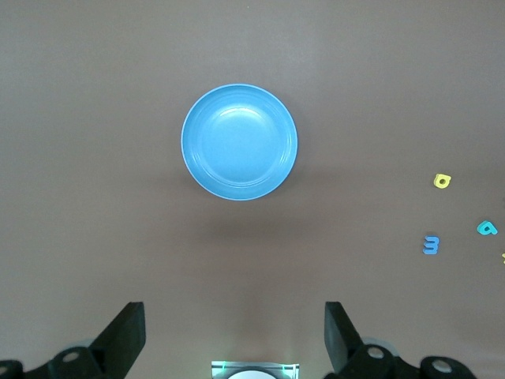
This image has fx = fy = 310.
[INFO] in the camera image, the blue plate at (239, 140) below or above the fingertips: above
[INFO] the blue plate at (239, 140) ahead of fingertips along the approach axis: 38.4 cm
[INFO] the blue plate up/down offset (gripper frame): up 12.1 cm
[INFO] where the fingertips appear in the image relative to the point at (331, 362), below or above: above
